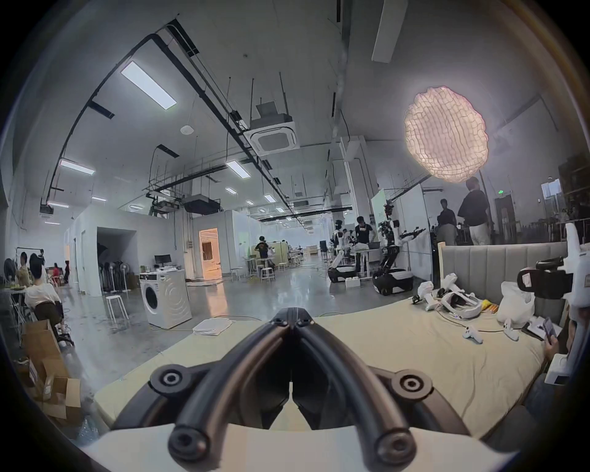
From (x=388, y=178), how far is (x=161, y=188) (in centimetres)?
943.2

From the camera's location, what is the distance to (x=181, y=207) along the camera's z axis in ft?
21.804

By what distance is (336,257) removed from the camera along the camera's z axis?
4205 mm

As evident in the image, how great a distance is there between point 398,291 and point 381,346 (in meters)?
2.269

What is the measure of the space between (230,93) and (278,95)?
4.389 ft

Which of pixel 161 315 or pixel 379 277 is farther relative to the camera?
pixel 379 277

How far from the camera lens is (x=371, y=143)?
648.4 cm

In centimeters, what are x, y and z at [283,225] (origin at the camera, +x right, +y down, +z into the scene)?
(-53.9, -51.4, 778.5)

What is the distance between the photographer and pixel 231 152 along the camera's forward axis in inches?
234.46

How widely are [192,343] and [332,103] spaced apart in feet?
20.065

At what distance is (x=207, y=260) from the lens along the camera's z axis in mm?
7087

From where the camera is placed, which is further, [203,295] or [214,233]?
[214,233]

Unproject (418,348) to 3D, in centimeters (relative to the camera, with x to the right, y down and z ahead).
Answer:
(53.8, 49.2, 52.9)

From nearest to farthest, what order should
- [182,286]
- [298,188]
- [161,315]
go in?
[161,315] → [182,286] → [298,188]

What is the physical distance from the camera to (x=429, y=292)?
900mm

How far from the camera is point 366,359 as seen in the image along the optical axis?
1.921 feet

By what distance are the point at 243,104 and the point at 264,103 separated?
0.604 meters

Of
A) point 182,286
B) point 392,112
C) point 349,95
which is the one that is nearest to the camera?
point 182,286

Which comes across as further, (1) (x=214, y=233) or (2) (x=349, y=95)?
(1) (x=214, y=233)

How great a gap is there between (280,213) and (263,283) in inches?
142.67

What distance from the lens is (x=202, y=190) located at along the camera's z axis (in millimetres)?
6855

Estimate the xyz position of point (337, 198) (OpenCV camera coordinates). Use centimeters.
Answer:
(192.8, -173.9, 772.5)

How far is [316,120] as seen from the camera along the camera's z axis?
16.622 feet
